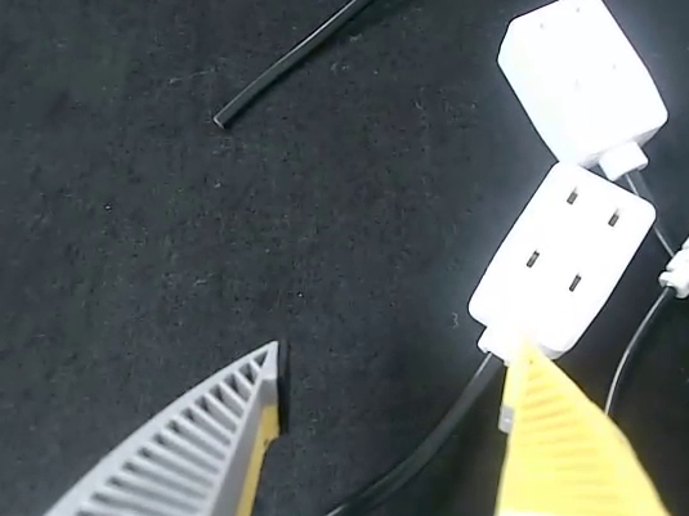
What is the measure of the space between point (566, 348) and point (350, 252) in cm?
6.8

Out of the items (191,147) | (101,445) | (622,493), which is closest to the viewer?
(622,493)

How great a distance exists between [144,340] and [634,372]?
14.4cm

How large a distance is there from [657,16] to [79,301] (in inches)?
8.54

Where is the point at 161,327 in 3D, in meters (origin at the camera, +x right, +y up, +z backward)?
(-0.058, -0.022, -0.183)

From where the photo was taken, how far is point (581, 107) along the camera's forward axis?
0.578 ft

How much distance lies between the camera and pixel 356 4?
0.22 m

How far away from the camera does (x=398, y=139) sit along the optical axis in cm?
19.8

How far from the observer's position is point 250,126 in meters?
0.20

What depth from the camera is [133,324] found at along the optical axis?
0.602 ft

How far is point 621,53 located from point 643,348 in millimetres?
86

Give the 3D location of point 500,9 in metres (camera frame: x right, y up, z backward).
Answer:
(0.055, 0.088, -0.212)

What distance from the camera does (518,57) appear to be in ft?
0.61

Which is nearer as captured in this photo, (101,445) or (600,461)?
(600,461)

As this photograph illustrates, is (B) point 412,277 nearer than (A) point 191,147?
Yes

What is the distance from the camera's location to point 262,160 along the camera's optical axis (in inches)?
7.84

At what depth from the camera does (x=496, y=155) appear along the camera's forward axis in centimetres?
19.3

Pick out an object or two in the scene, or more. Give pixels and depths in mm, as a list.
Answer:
- white two-outlet socket block (566, 259): 160 mm
